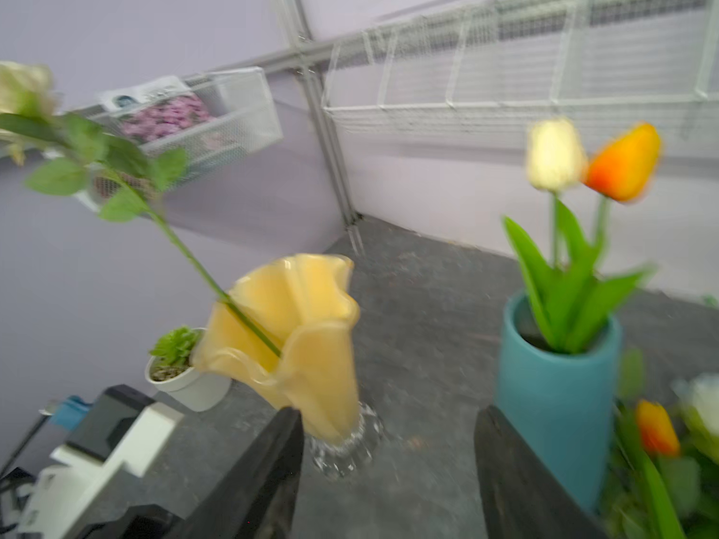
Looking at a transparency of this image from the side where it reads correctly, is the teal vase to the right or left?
right

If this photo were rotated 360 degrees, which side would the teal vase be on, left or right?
right

